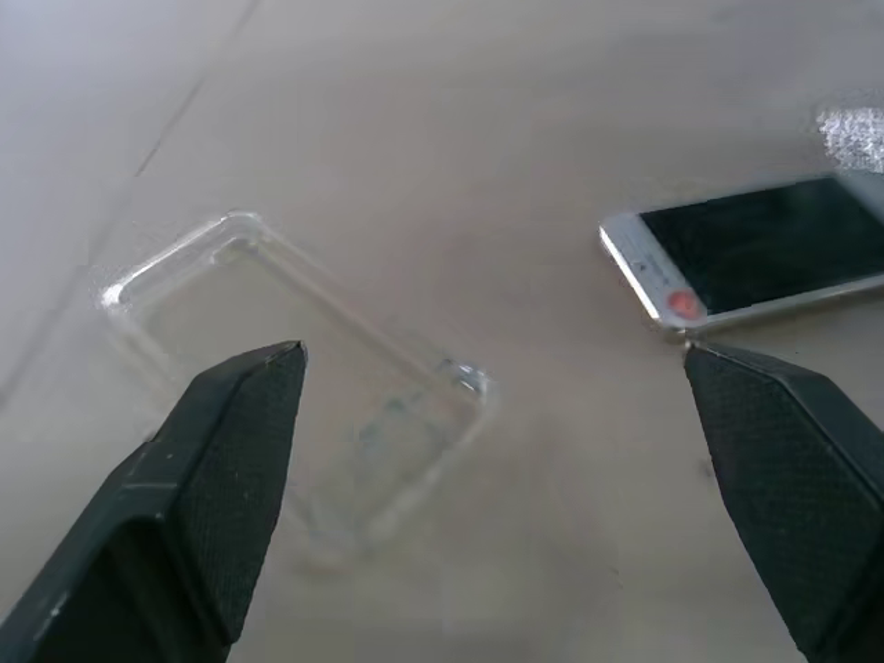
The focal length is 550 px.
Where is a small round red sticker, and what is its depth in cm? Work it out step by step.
Location: (683, 303)
Edges: (673, 292), (698, 317)
Size in pixels = √((698 - 673)² + (317 - 292)²) = 35 px
Physical size ≈ 1.1 cm
Depth = focal length × physical size / size in pixels = 550 × 1.1 / 35 = 17.3 cm
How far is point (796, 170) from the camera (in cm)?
21.5
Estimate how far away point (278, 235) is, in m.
0.197
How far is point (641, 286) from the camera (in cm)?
17.5
